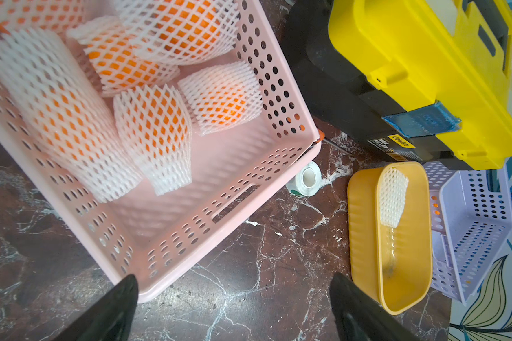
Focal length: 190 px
With respect to the gripper tips, the lateral displacement of the pale pink basket located at (275, 88) is 54 millimeters right.
Moving straight along its axis, the tool tip reaches the level of the pale pink basket located at (275, 88) after 211 millimeters.
In the wrist view, the vertical jog that puts the tool tip in line with the pale pink basket located at (275, 88) is 64 millimeters up.
